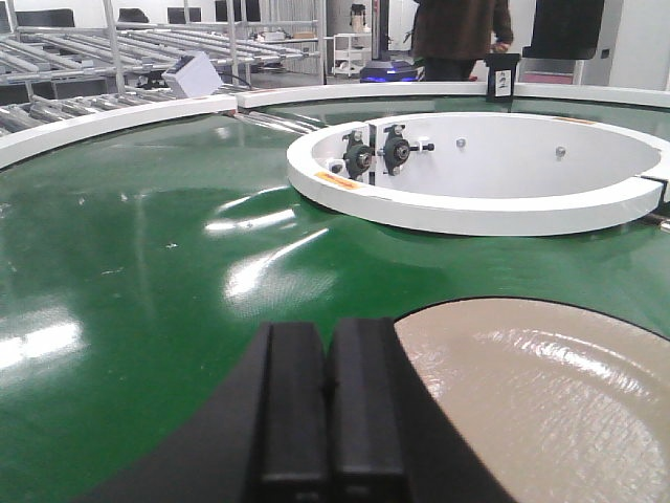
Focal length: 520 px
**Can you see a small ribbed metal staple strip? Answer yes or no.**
No.

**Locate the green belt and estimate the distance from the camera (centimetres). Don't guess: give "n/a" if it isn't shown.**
column 126, row 262, 54cm

